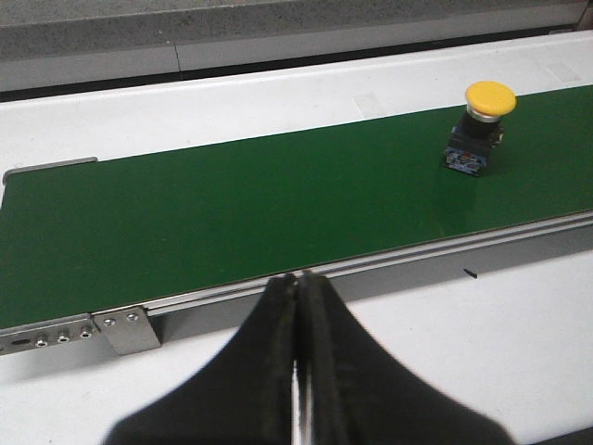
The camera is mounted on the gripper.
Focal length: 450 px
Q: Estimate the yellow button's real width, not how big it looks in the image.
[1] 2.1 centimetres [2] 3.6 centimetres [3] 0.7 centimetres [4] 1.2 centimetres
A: 2
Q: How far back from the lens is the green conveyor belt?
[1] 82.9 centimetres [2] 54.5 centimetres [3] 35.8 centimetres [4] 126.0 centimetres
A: 3
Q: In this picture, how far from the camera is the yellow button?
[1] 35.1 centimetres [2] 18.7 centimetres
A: 1
